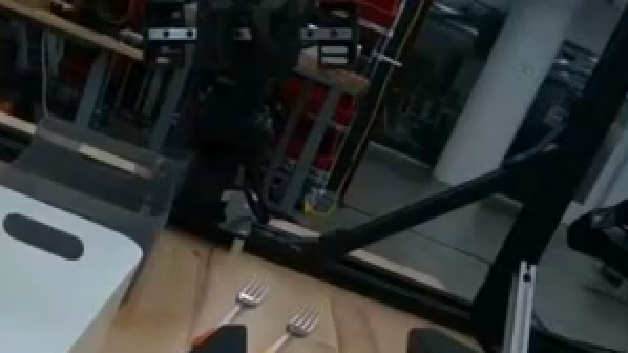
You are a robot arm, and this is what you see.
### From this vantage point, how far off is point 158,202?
27.9 in.

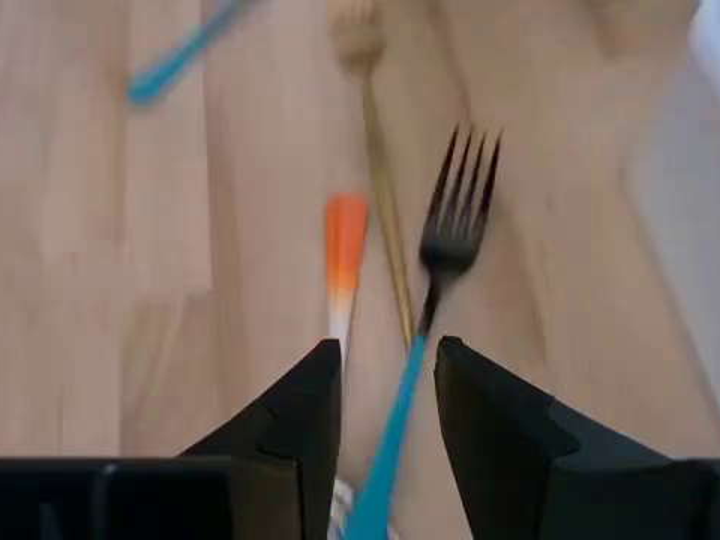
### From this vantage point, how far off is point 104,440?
8.2 in.

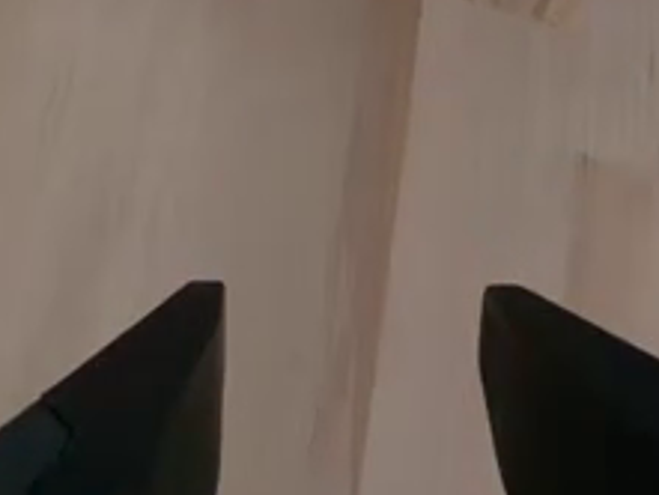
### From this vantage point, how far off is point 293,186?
8.8 in.

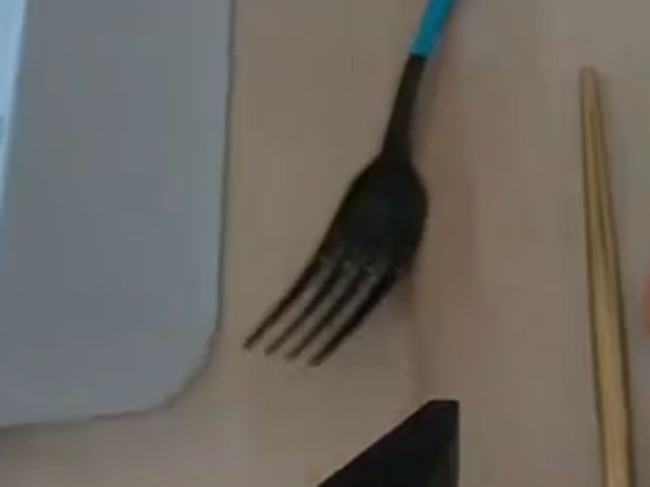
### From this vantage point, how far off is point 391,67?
9.3 in.

